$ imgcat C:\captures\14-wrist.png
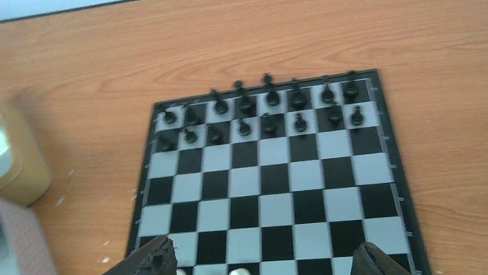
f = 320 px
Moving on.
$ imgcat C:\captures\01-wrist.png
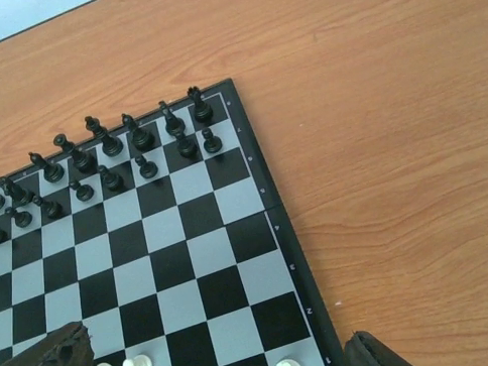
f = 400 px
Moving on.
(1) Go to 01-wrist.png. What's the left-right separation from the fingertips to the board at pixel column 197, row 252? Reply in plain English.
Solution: Measured sideways from the fingers, the position of the board at pixel column 197, row 252 is 1.8 centimetres to the left.
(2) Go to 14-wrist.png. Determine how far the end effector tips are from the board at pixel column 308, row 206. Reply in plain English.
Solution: From the end effector fingertips to the board at pixel column 308, row 206 it is 21.5 centimetres.
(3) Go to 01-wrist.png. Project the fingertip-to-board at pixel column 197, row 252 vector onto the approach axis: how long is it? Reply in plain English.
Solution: The along-axis distance from the fingertips to the board at pixel column 197, row 252 works out to 17.8 centimetres.
